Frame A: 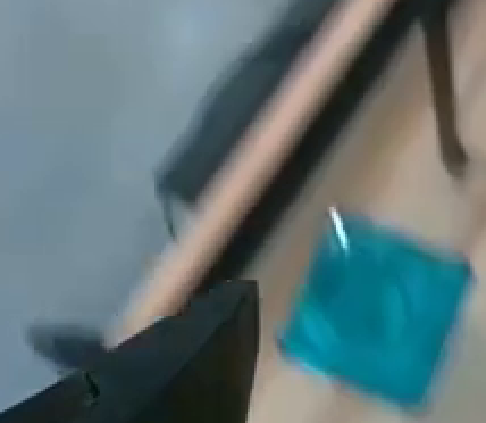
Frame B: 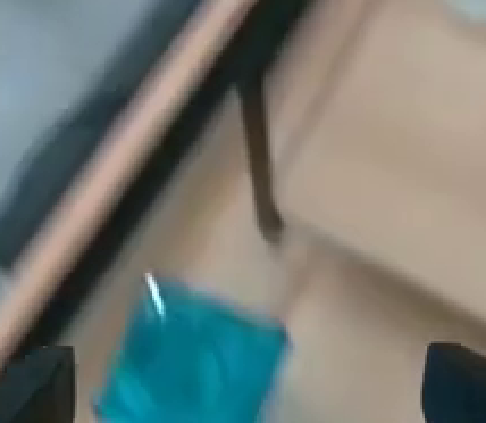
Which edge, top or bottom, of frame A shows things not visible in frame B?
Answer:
bottom
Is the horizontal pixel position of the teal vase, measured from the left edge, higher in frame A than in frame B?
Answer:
yes
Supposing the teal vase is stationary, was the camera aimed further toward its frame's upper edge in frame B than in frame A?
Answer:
yes
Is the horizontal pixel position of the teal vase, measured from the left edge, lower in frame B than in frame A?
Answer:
yes
